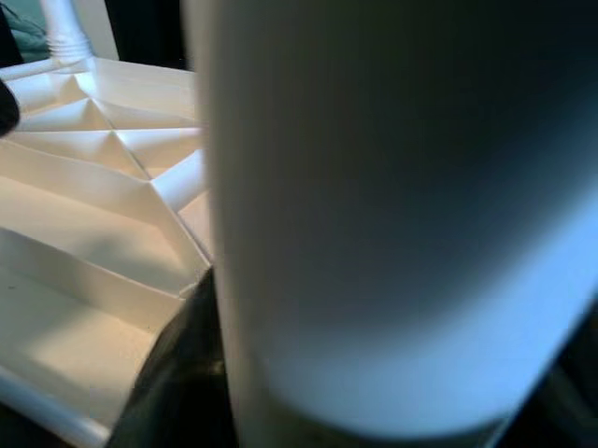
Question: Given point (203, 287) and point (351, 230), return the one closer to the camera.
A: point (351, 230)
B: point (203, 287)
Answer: A

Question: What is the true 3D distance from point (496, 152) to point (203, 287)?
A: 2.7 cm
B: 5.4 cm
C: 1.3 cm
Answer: B

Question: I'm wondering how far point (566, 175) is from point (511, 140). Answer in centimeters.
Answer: 1.0 cm

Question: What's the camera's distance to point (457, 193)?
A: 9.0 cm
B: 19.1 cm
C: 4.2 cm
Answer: C

